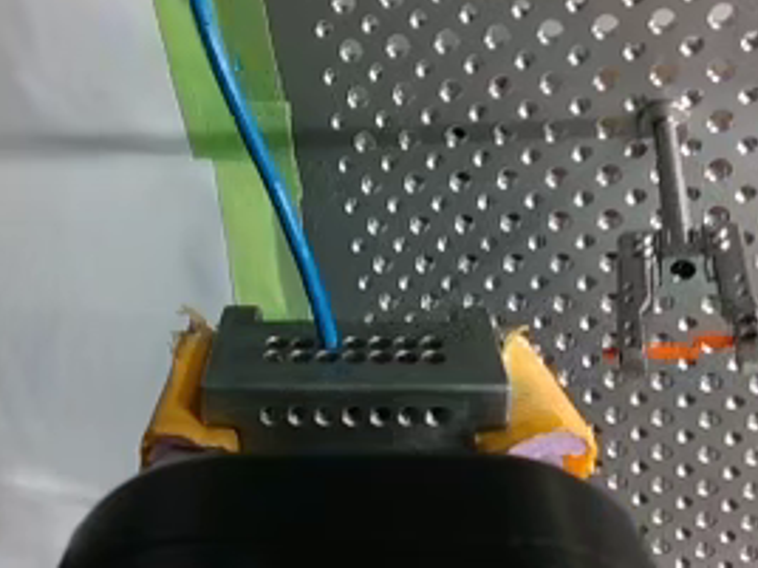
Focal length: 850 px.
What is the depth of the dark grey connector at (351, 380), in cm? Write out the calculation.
True size ~ 4.3 cm
Endpoints: (202, 380), (504, 380)
Apparent size = 504 - 202 = 302 px
Depth = focal length * true size / apparent size = 850 * 4.3 / 302 = 12.1 cm
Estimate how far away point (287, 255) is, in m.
0.407
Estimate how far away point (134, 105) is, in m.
0.393
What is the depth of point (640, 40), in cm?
31.9
